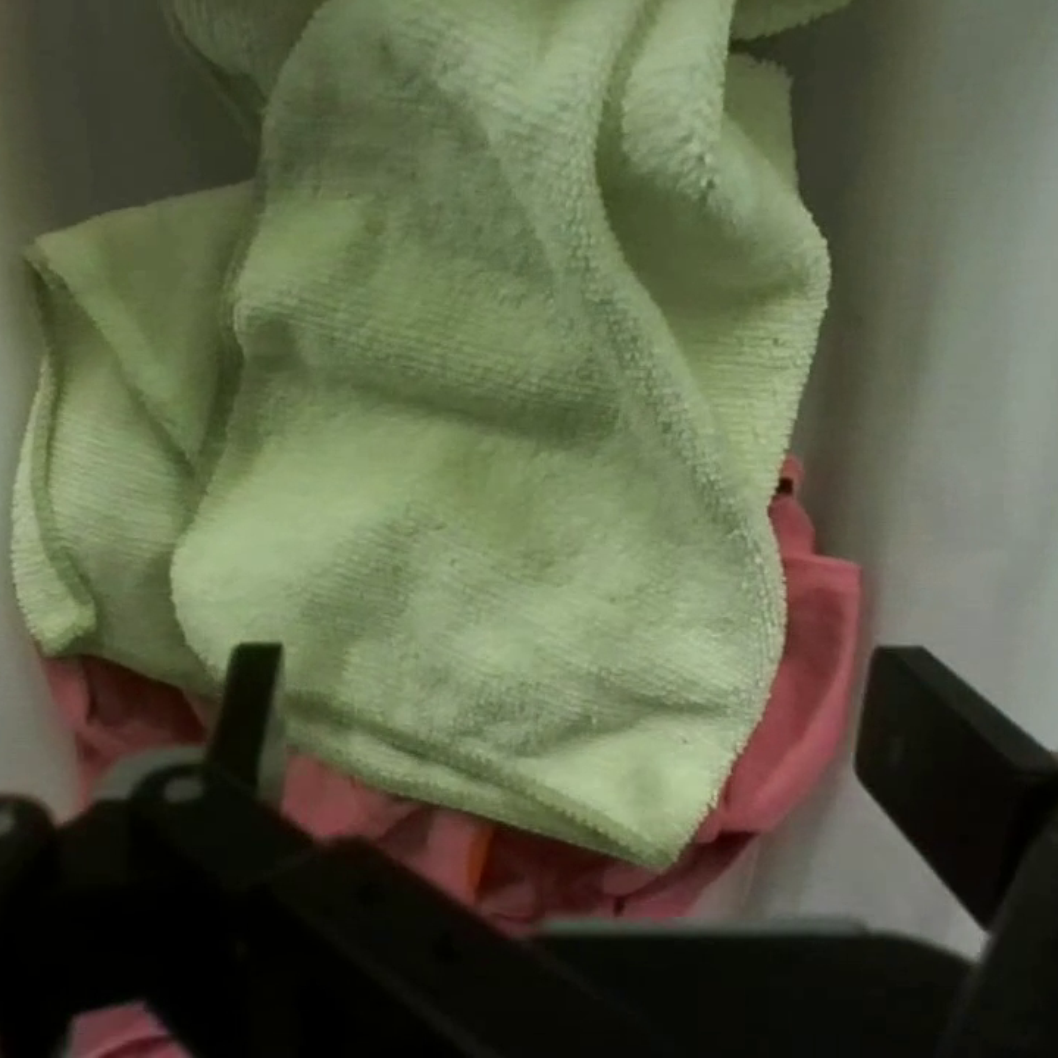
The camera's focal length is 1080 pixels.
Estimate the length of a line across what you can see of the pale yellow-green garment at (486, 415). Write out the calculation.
Physical span: about 19.4 cm
Endpoints: (35, 383), (790, 437)
Apparent span = sqrt((790 - 35)^2 + (437 - 383)^2) = 757 px
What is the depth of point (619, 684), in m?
0.265
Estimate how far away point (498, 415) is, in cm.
25.3
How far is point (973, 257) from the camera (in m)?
0.226
